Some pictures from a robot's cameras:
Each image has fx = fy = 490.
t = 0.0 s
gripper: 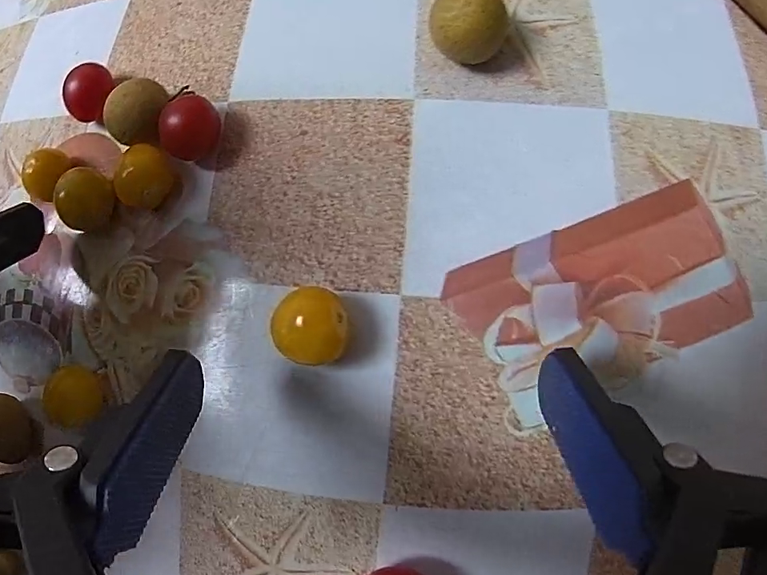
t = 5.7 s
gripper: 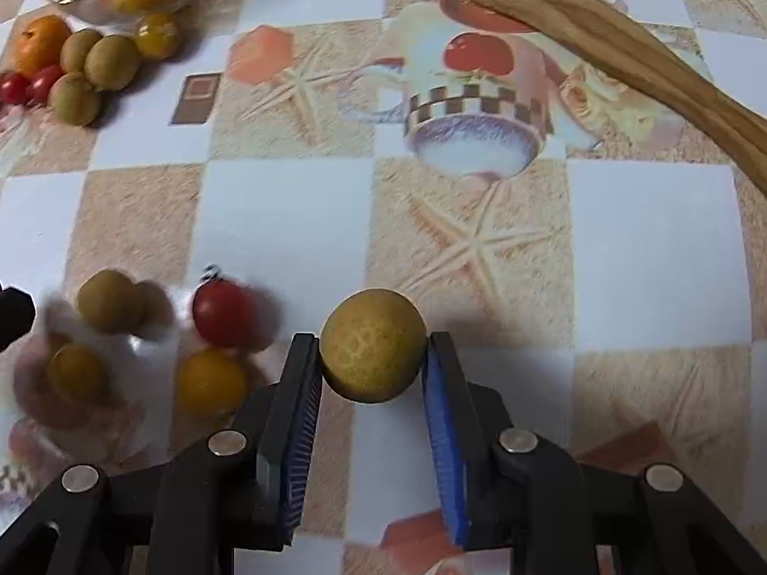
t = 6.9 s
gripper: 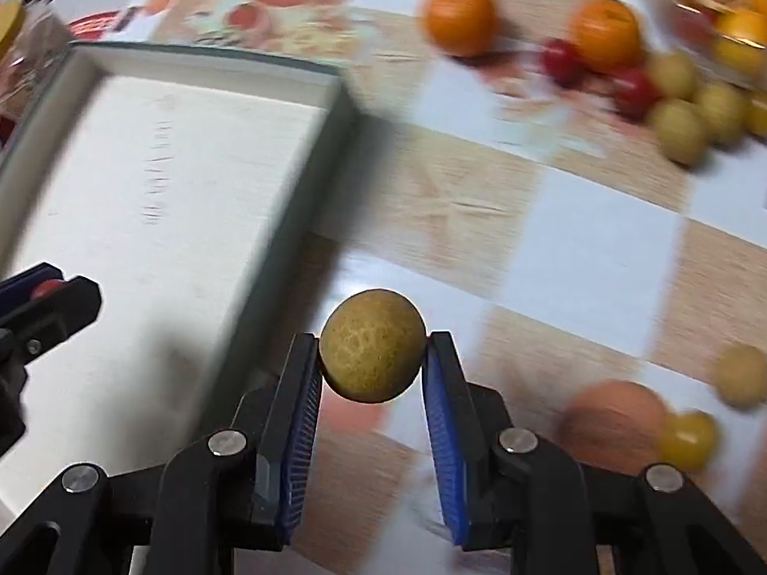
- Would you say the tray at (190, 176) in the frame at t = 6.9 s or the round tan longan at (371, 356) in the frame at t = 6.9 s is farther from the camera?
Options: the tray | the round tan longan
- the tray
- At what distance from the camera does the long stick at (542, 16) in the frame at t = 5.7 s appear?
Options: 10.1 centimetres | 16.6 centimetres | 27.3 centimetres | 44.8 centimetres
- 16.6 centimetres
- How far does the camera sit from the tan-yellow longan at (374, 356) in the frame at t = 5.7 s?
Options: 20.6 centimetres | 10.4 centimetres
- 10.4 centimetres
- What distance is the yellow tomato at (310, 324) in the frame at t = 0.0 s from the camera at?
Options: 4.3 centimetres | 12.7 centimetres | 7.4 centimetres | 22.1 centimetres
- 12.7 centimetres
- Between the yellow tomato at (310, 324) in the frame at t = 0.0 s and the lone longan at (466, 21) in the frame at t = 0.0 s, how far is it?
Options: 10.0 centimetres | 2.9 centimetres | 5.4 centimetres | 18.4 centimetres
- 10.0 centimetres
